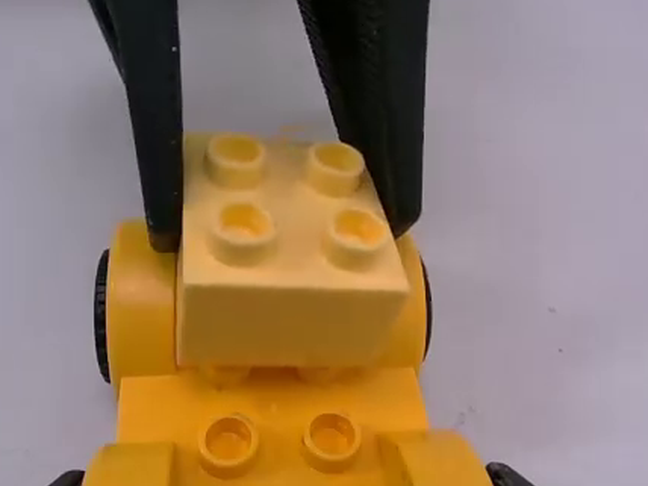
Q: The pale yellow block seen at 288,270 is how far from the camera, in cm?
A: 8.4 centimetres
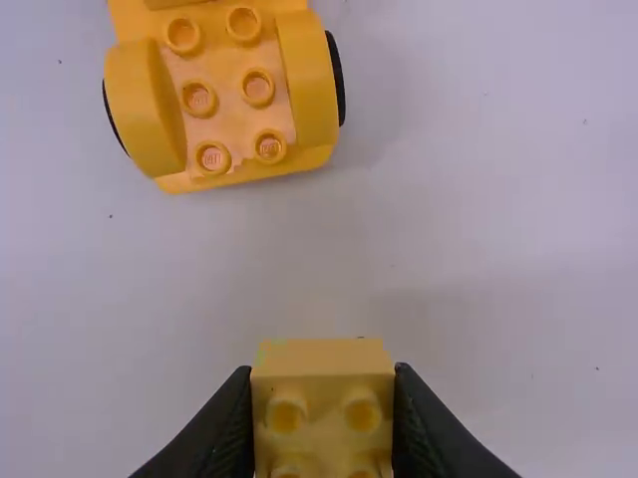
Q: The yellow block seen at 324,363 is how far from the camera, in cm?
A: 9.1 centimetres
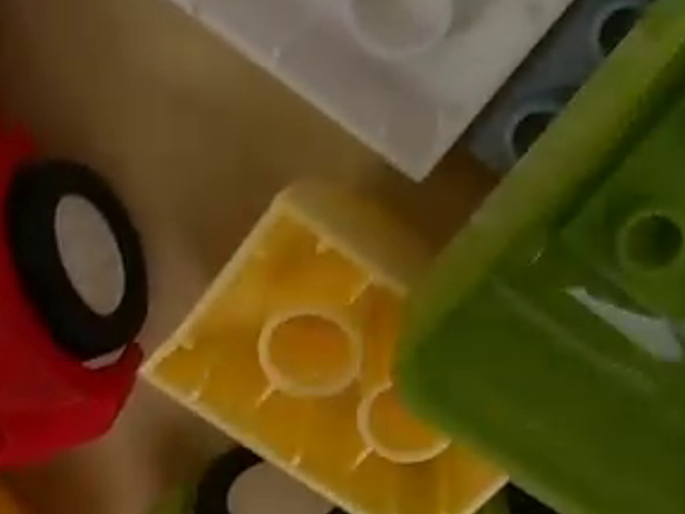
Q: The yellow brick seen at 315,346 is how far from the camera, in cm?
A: 12.0 centimetres
